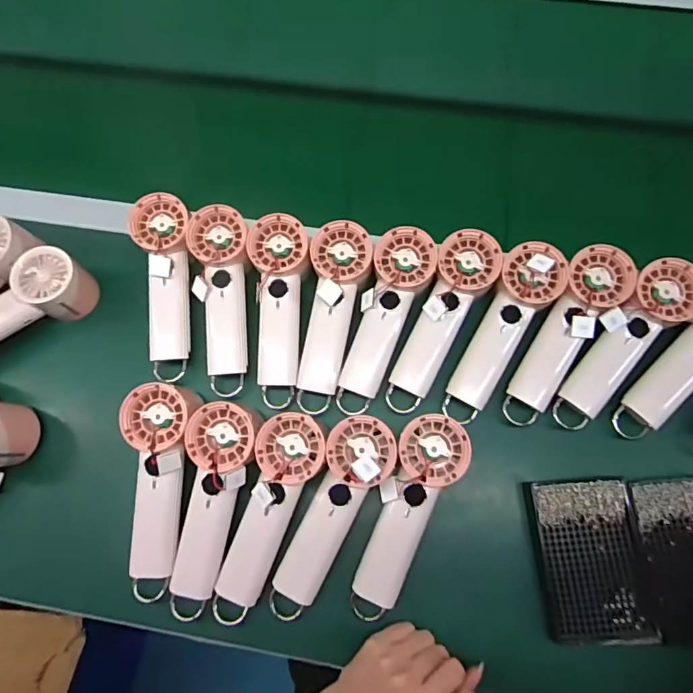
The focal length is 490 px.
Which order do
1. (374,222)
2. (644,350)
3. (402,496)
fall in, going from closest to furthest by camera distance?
(402,496) < (644,350) < (374,222)

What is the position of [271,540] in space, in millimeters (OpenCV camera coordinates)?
(-69, 178, 448)

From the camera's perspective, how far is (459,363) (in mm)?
502

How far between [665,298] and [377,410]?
0.305 m

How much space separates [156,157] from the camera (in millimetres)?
702

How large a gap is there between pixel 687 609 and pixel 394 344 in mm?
350

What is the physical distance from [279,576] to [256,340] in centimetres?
22.8

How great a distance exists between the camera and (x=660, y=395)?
47.9 centimetres

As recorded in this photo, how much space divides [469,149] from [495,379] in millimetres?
374

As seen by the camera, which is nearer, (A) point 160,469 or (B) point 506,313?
(A) point 160,469

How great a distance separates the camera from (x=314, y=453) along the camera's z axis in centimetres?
44.2

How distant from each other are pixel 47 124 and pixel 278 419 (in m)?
0.512

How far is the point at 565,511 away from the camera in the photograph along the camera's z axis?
0.453 m

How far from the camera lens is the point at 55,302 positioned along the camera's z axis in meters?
0.502

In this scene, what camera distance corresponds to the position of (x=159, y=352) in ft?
1.669

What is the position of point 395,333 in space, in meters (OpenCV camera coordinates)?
(0.050, -0.013, 0.500)

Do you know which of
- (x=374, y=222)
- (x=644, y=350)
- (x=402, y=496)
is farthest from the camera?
(x=374, y=222)

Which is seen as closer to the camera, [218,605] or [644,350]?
[218,605]

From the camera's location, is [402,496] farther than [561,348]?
No

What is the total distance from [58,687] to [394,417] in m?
0.496

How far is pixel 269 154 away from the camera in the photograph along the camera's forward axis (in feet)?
2.449

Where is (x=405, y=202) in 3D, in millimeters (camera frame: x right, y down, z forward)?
(91, -222, 751)

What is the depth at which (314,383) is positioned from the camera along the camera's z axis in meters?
0.496
